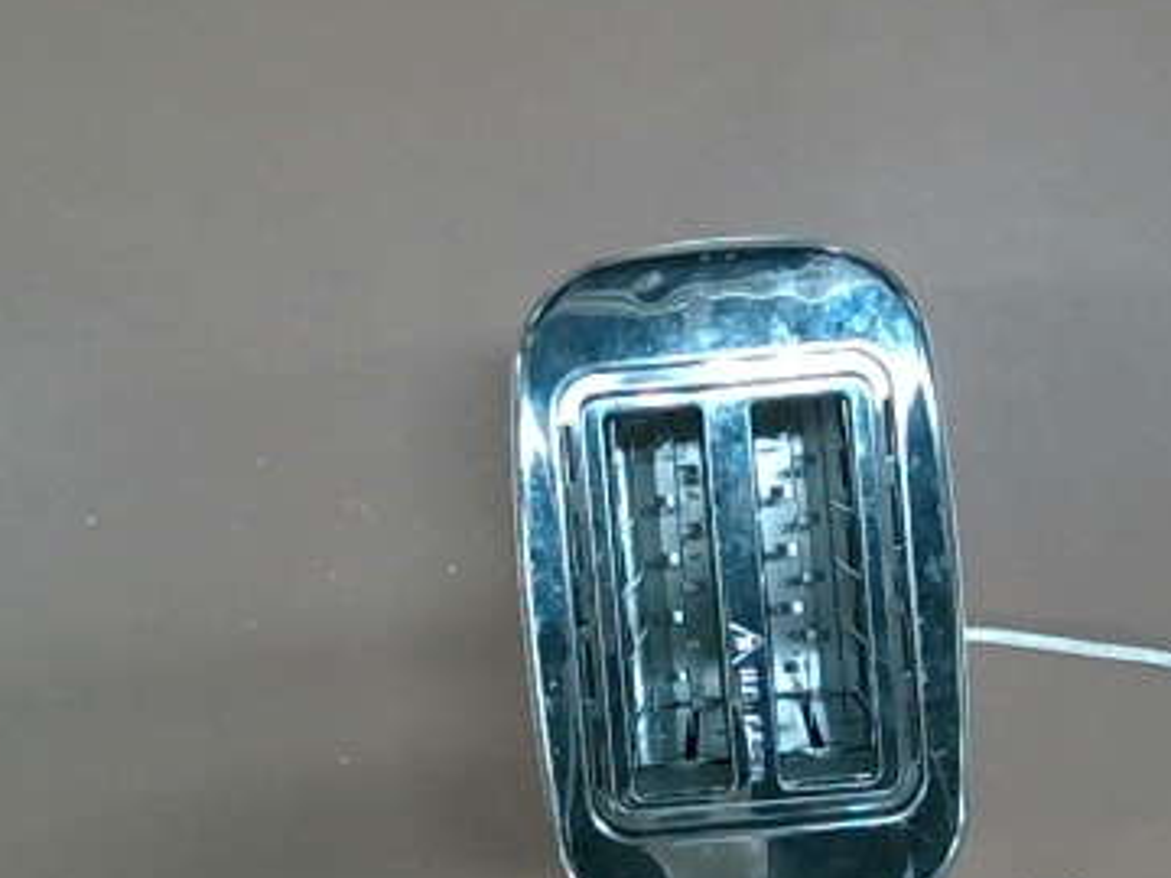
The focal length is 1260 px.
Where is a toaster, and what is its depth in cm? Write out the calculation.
Location: (733, 583)
Opposite edges: (526, 611), (957, 572)
Apparent span = sqrt((957 - 526)^2 + (611 - 572)^2) = 433 px
True span: about 15.5 cm
Distance = focal length * true span / apparent span = 1260 * 15.5 / 433 = 45.1 cm
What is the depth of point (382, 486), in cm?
62.7
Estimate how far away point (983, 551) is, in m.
0.629
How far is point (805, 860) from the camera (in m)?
0.449
